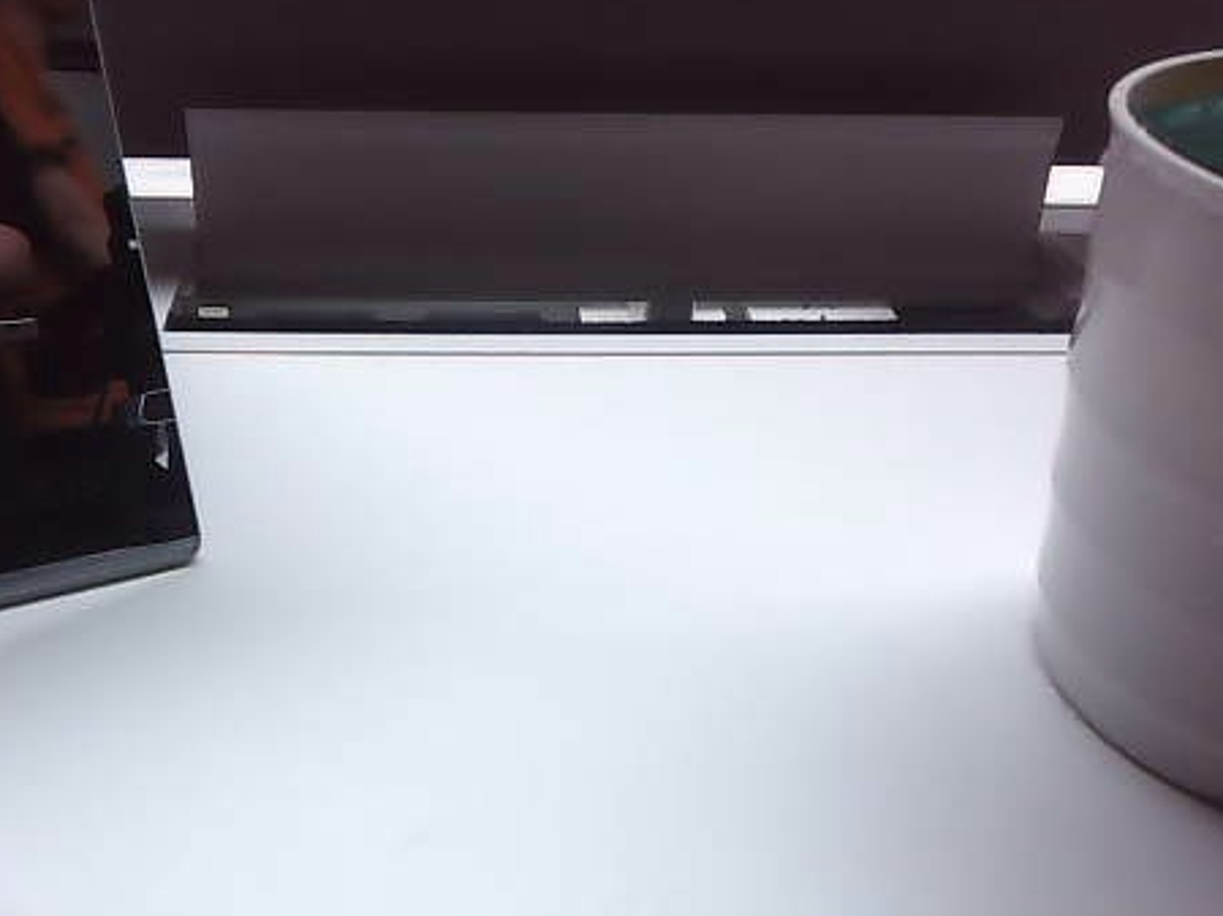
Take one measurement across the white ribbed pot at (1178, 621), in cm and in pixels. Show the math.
Real size ≈ 15.8 cm
Edge pixels: (1178, 58), (1178, 781)
Apparent size = 781 - 58 = 723 px
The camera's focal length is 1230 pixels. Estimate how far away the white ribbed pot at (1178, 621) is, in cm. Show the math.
Depth = focal length × real size / apparent size = 1230 × 15.8 / 723 = 26.9 cm
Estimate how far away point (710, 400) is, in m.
0.44
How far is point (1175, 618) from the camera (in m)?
0.27
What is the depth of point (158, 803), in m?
0.28
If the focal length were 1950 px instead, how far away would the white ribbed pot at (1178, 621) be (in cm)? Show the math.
Depth = focal length × real size / apparent size = 1950 × 15.8 / 723 = 42.6 cm
